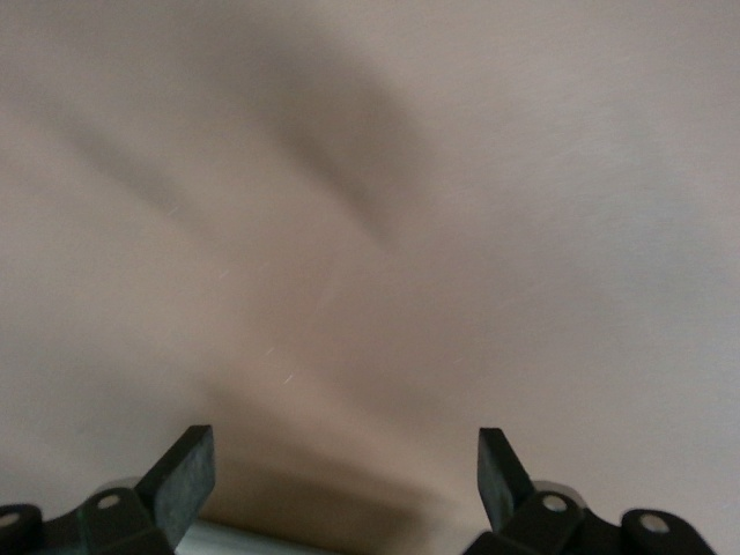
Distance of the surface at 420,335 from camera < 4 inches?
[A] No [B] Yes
A
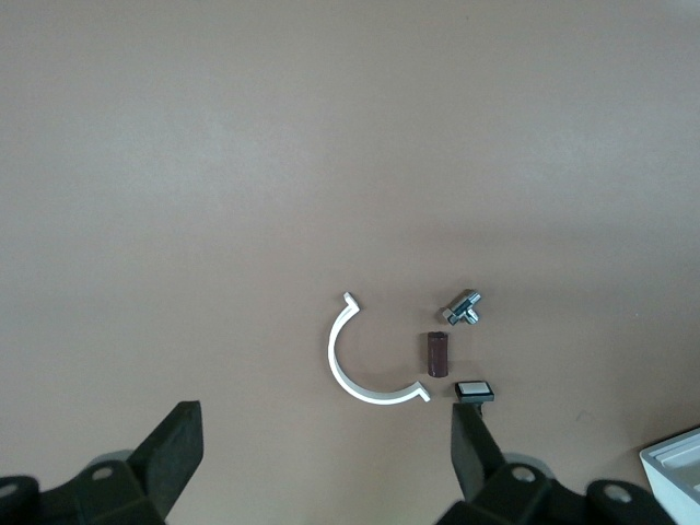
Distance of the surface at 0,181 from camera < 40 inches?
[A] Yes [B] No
A
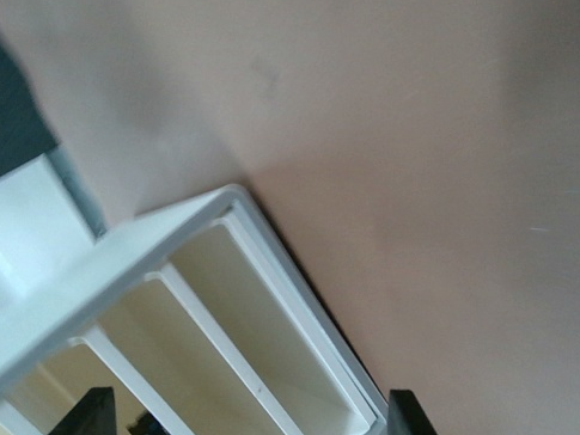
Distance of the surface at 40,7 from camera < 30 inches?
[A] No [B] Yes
B
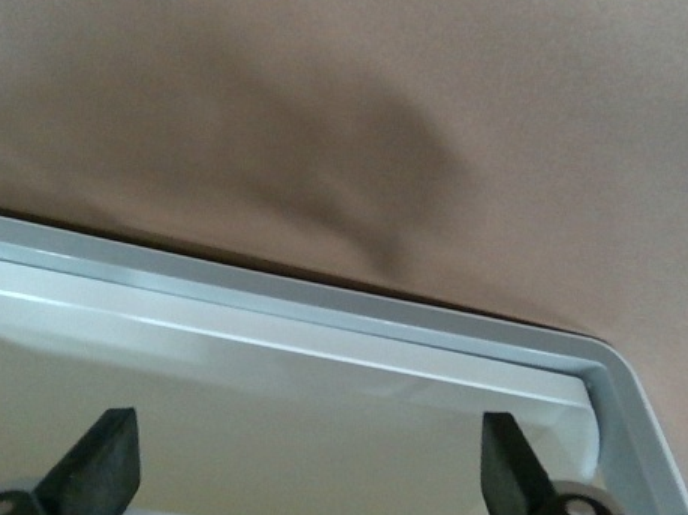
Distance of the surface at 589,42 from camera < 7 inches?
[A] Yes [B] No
A
